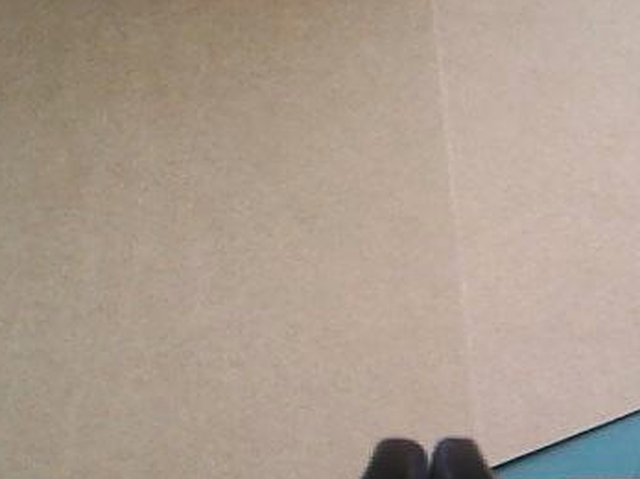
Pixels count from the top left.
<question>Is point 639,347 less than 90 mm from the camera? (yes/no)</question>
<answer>no</answer>
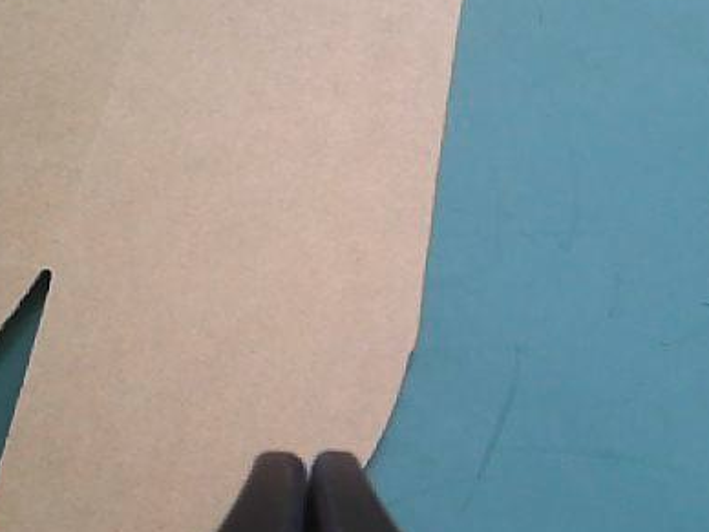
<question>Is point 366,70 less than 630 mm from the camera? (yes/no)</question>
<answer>yes</answer>
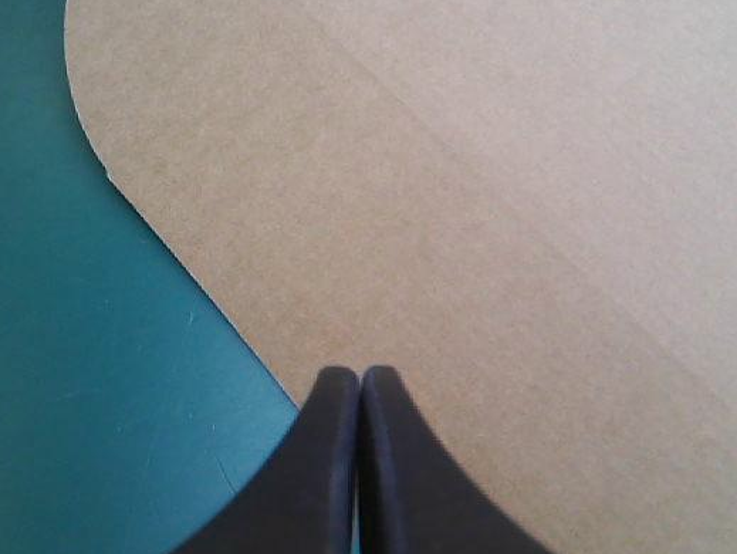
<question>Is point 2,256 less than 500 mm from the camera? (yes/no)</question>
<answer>yes</answer>
